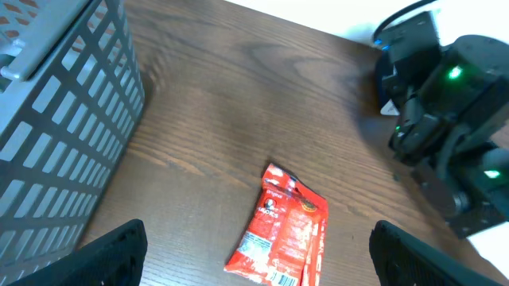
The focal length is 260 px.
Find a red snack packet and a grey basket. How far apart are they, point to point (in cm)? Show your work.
Red snack packet: at (278, 255), depth ~ 36.2 cm
Grey basket: at (73, 94), depth ~ 20.1 cm
Offset in the image plane ~ 26.3 cm
Depth offset = 36.2 - 20.1 = 16.1 cm
Total distance = sqrt(offset in the image plane**2 + depth offset**2) = sqrt(26.3**2 + 16.1**2) = 30.8 cm
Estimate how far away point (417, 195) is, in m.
0.460
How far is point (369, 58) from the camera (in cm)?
53.7
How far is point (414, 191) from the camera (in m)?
0.461
